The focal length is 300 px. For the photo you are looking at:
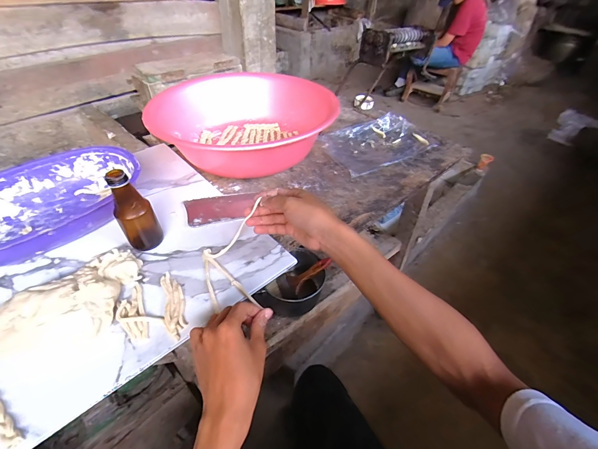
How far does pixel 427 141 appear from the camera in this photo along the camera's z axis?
2.588 feet

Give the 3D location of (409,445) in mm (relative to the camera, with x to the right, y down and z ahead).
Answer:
(390, 777, 1052)

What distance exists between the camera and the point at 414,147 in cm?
78.7

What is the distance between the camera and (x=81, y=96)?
4.936ft

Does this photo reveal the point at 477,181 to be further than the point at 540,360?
Yes

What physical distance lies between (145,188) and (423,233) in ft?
4.195

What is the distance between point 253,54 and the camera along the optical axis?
6.069 ft

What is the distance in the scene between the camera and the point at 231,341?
312 mm

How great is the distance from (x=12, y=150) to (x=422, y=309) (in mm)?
1750

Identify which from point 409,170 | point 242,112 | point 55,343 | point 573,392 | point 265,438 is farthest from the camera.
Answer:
point 573,392

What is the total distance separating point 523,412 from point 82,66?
6.213 feet

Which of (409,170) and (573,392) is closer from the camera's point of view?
(409,170)

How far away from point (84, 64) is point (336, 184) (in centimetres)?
147.2

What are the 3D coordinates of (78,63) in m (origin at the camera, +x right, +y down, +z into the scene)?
(-1.024, -0.747, 1.392)

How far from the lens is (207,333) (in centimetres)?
32.0

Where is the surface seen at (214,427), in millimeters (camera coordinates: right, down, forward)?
(-79, 190, 280)

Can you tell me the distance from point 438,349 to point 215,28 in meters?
2.154

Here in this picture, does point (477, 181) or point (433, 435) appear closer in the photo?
point (433, 435)

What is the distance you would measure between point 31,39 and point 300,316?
5.236 ft

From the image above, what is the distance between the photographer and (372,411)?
44.12 inches

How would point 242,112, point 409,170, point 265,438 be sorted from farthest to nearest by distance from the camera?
point 265,438 > point 242,112 > point 409,170

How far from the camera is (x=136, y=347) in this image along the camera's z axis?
0.371m

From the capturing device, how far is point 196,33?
69.42 inches
